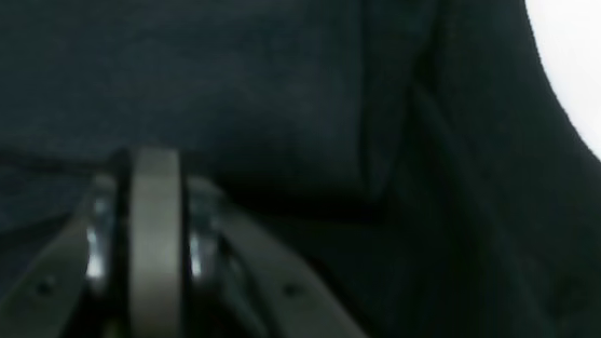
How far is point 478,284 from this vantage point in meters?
0.164

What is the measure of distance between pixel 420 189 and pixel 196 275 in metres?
0.088

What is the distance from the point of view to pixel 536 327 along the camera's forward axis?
0.522ft

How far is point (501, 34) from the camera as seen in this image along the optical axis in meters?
0.174

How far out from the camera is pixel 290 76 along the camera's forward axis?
164 mm

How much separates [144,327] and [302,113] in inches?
3.37

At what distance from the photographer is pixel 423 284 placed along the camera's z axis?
0.530ft

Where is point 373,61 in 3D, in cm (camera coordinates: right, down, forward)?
(1.7, -2.7, 16.6)

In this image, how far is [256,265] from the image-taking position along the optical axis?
0.089 m

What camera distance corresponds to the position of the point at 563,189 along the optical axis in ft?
0.547

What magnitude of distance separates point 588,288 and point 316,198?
6.9 cm

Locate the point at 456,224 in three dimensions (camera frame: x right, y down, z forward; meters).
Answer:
(0.039, 0.015, 0.166)

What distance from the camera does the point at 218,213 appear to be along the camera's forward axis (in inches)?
3.96

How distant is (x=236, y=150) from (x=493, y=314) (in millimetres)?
79

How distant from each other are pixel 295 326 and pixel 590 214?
11.3 cm

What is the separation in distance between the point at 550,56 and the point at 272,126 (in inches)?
2.82

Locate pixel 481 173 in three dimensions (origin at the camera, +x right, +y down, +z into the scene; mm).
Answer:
(45, 2, 168)

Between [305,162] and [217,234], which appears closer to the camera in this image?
[217,234]

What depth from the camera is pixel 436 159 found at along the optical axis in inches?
6.66
